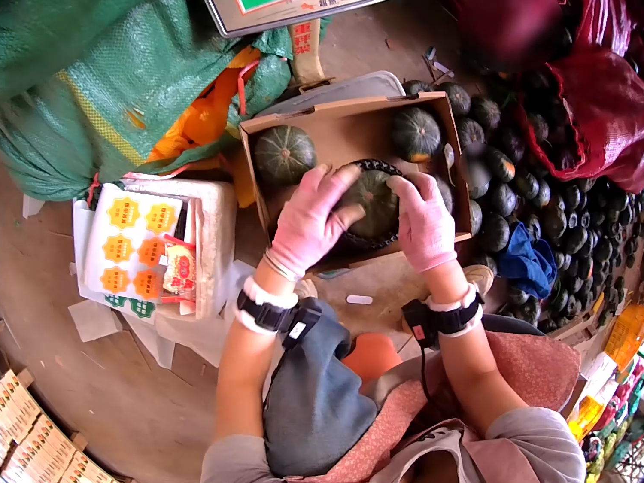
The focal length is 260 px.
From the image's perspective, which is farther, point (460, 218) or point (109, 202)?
point (460, 218)

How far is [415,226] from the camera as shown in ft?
1.00

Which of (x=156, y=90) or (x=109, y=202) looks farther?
(x=109, y=202)

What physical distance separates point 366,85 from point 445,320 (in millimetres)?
412

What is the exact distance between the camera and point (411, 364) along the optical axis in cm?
39.1

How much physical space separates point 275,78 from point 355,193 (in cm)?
24.2

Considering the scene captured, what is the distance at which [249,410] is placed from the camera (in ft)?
0.82

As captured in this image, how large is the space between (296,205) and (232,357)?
0.21 metres

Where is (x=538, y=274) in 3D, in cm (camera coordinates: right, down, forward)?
(56.6, 8.5, 51.0)

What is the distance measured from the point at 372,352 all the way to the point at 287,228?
0.43 meters

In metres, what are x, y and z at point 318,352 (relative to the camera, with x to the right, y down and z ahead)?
(-0.004, 0.137, 0.307)

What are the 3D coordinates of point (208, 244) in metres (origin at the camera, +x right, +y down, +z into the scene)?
(-0.183, 0.005, 0.399)

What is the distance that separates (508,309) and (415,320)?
0.57 meters

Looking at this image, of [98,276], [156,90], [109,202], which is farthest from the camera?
[98,276]

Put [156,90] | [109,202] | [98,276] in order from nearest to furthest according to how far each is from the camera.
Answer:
[156,90], [109,202], [98,276]

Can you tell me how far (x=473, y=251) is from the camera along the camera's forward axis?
1.899 feet

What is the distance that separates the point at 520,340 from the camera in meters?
0.30

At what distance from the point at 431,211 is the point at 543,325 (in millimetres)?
844

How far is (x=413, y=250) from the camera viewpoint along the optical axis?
0.32 meters

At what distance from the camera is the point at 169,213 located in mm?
384

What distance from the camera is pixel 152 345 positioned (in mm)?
583

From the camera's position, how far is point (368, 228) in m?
0.35
